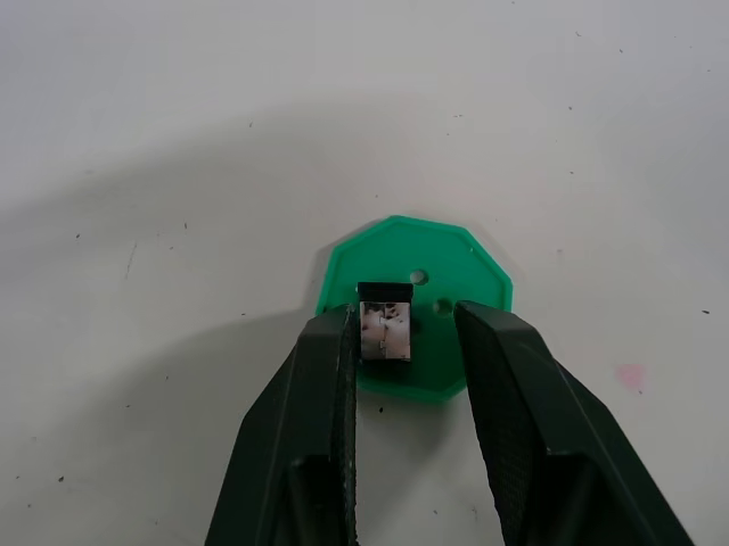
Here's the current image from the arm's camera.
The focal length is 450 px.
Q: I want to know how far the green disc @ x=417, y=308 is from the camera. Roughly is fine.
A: Maybe 4 inches.
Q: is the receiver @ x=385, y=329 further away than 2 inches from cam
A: yes
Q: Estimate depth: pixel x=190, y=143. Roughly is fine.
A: Roughly 5 inches from the viewpoint.
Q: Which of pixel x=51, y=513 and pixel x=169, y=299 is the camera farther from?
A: That's pixel x=169, y=299.
